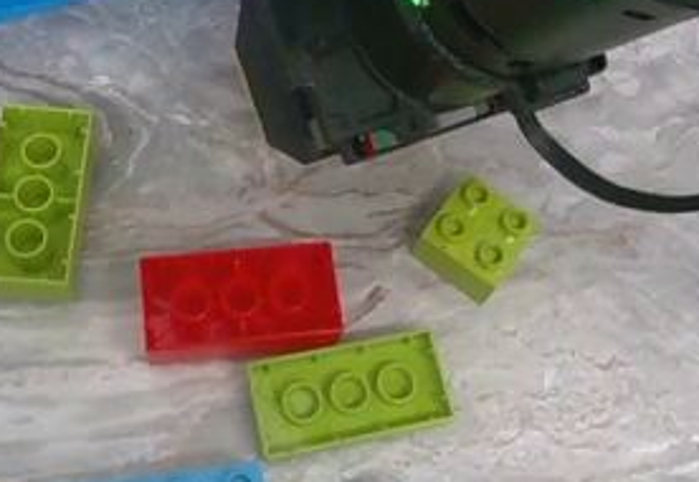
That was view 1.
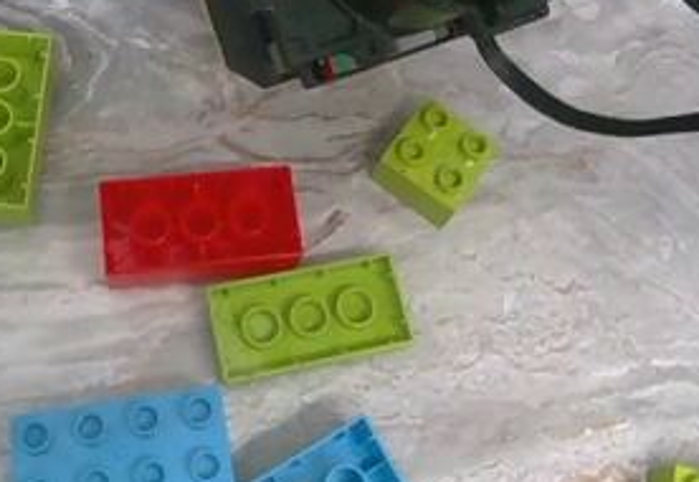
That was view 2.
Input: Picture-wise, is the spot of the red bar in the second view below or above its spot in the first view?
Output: above
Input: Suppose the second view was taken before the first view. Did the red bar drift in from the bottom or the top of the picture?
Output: the top
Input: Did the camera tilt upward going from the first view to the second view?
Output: no
